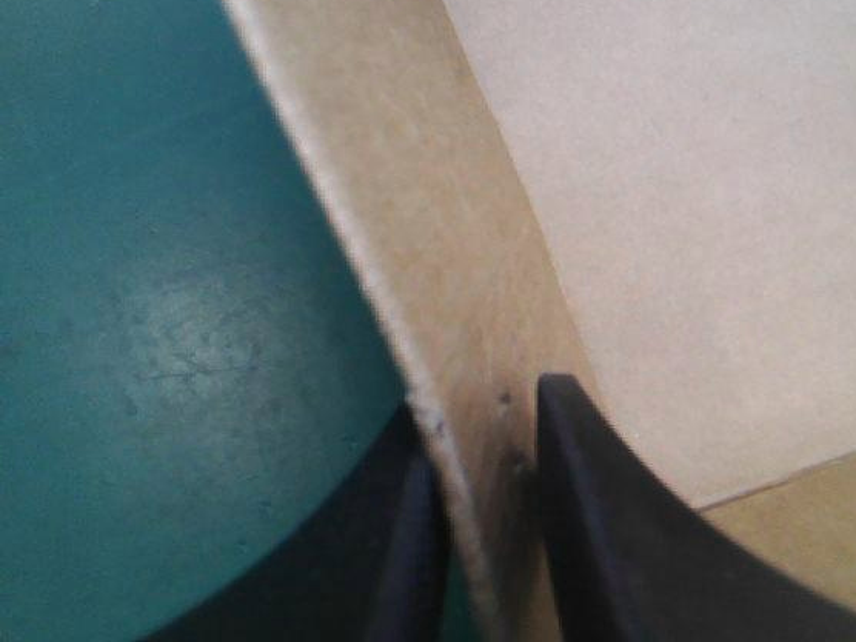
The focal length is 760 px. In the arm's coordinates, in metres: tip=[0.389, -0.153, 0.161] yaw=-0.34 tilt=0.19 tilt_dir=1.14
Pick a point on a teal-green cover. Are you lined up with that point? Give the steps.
Teal-green cover: at (140, 290)
Where the gripper would land: (496, 434)
Error right in the picture ~ -0.088 m
Error up in the picture ~ 0.008 m
Picture right, in the arm's axes = (cos(yaw), sin(yaw)) = (cos(-0.34), sin(-0.34)) = (0.943, -0.333)
Picture up, in the arm's axes = (-sin(yaw), cos(yaw)) = (0.333, 0.943)
Move = error right * picture right + error up * picture up = -0.088 * (0.943, -0.333) + 0.008 * (0.333, 0.943) = (-0.080, 0.037) m
Target = tip + move = (0.389, -0.153) + (-0.080, 0.037) = (0.309, -0.116) m
Distance to move = sqrt((-0.080)**2 + 0.037**2) = 0.088 m
Lined up (within 0.02 m)? 0.088 >= 0.02, so no
